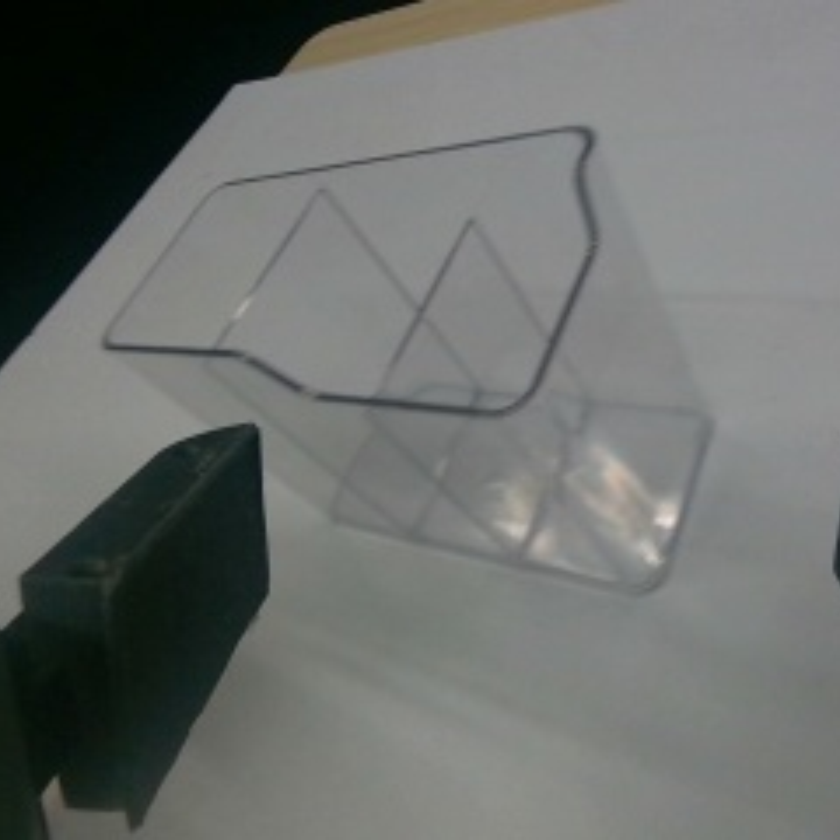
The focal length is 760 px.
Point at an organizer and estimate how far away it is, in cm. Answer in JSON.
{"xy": [425, 425], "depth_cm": 15.7}
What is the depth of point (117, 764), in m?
0.06
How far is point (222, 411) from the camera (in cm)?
20.7
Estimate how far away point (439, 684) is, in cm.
21.3
